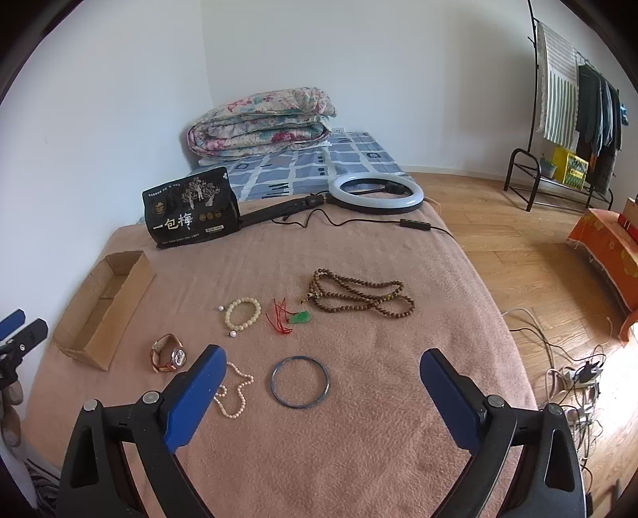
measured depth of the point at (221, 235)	53.1 cm
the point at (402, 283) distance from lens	37.3 cm
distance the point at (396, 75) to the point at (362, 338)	167.2 cm
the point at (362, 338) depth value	31.1 cm
